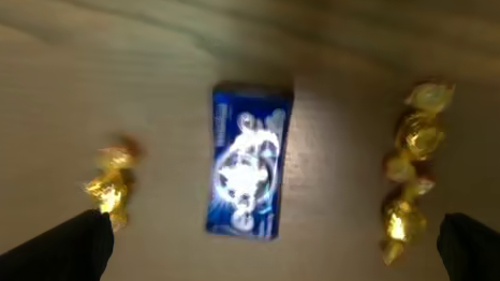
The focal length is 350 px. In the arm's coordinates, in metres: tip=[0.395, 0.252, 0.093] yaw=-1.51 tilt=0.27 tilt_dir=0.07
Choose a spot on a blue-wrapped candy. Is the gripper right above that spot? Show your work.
Blue-wrapped candy: at (249, 175)
Where the gripper would land: (282, 134)
Gap right in the picture ≈ -0.016 m
Gap up in the picture ≈ -0.021 m
Picture right, in the arm's axes = (cos(yaw), sin(yaw)) = (cos(-1.51), sin(-1.51)) = (0.061, -0.998)
Picture up, in the arm's axes = (-sin(yaw), cos(yaw)) = (0.998, 0.061)
Move = gap right * picture right + gap up * picture up = -0.016 * (0.061, -0.998) + (-0.021) * (0.998, 0.061) = (-0.022, 0.015) m
New position = tip + move = (0.395, 0.252) + (-0.022, 0.015) = (0.373, 0.267) m
Distance to move = sqrt((-0.022)^2 + 0.015^2) = 0.027 m
Lined up (within 0.02 m)? 0.027 >= 0.02, so no
